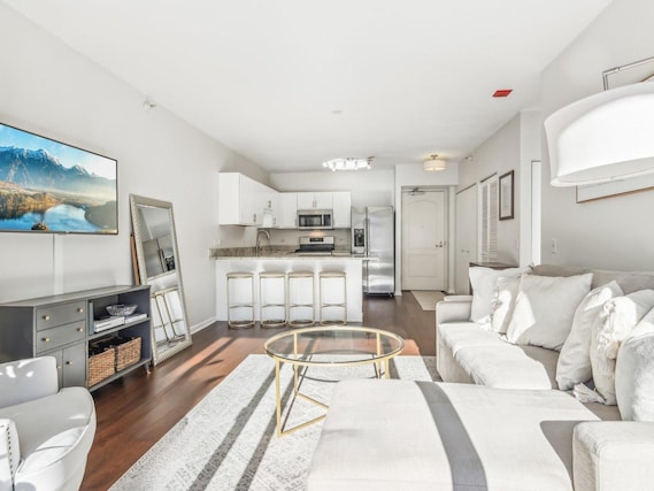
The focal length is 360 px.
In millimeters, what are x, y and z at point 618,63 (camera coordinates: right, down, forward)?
(1786, -1109, 2117)

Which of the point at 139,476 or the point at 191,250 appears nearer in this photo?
the point at 139,476

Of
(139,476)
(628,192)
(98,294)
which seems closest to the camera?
(139,476)

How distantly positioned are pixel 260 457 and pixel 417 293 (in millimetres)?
5798

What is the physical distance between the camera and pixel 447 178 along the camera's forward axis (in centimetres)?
682

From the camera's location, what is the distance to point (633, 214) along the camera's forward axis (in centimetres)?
201

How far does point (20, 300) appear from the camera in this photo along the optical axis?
228 cm

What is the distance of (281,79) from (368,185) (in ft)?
14.4

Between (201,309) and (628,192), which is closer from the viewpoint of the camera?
(628,192)

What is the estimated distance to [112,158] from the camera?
3.07m

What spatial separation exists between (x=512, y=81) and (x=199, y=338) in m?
4.20

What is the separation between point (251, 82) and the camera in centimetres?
324

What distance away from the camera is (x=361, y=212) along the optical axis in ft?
23.0

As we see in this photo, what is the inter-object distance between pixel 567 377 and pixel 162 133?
4005 millimetres

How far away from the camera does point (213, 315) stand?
5005mm

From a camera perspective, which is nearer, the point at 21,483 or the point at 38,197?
the point at 21,483

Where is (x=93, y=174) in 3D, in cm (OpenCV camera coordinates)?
(-176, -54, 277)

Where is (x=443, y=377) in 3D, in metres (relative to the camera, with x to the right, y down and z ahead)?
(0.90, 1.02, 2.72)

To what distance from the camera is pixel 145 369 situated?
124 inches

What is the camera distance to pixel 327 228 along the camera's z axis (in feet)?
23.5

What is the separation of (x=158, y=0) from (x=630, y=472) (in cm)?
295

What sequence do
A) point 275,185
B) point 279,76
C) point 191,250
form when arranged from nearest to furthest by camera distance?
point 279,76 < point 191,250 < point 275,185

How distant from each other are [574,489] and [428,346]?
279cm
